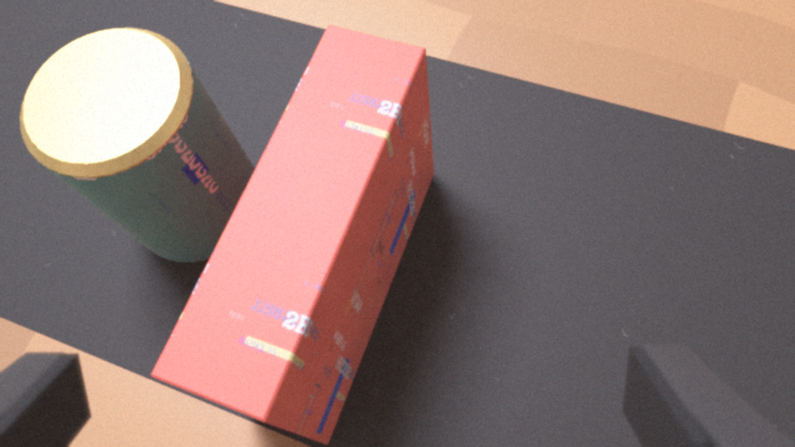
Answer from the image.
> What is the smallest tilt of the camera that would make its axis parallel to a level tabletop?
approximately 66 deg
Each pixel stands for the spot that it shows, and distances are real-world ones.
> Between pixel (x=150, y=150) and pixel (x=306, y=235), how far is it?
approximately 0.077 meters
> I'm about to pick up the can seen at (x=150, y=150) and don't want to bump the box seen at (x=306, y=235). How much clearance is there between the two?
approximately 0.041 meters
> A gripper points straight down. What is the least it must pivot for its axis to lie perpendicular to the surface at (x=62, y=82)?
approximately 0 deg
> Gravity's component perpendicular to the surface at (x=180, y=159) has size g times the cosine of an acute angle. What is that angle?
approximately 90 deg
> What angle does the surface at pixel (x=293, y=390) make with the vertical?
approximately 0 deg
